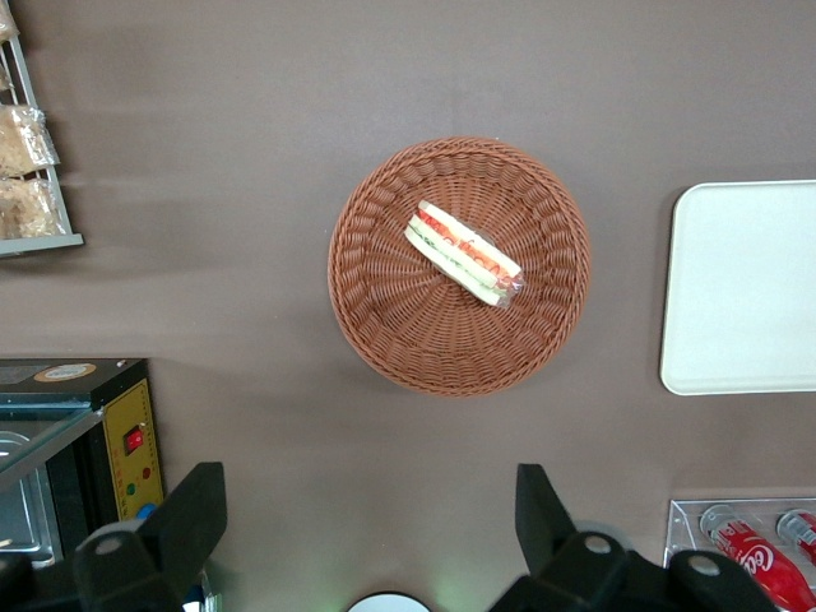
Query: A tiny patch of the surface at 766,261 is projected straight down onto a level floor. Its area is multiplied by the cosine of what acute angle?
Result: Approx. 0°
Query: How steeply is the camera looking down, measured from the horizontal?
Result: Approx. 78°
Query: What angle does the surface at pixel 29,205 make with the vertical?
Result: Approx. 71°
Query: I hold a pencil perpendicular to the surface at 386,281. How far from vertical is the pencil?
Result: Approx. 1°
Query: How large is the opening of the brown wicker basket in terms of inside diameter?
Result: Approx. 274 mm
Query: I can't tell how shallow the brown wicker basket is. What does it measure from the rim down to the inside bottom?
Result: Approx. 46 mm
